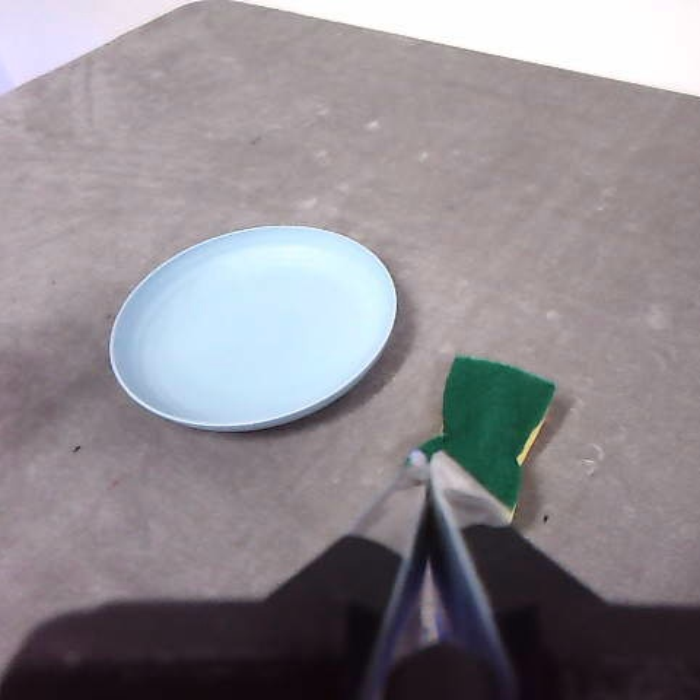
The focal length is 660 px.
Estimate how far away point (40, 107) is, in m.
0.75
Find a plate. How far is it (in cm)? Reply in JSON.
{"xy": [254, 327], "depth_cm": 48.8}
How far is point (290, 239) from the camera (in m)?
0.54
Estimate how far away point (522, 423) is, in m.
0.39
